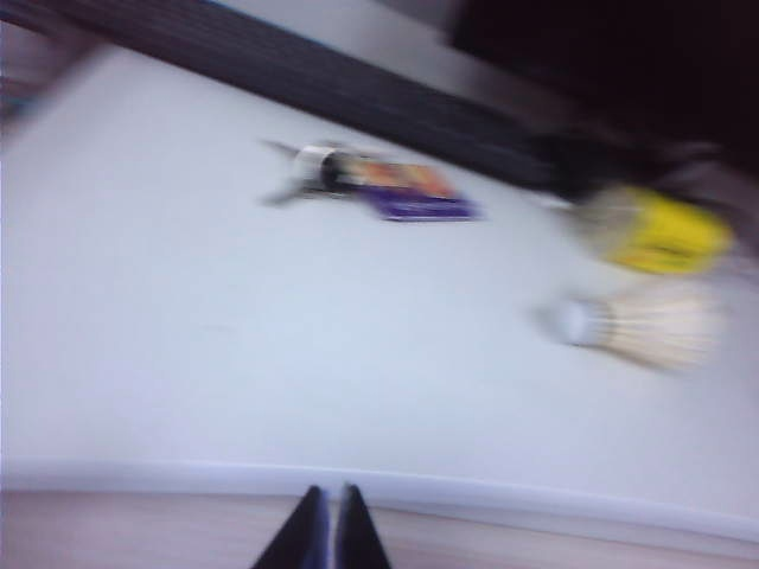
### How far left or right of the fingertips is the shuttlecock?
172 mm right

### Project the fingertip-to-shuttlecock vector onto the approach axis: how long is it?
208 mm

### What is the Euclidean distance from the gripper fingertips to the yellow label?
432 mm

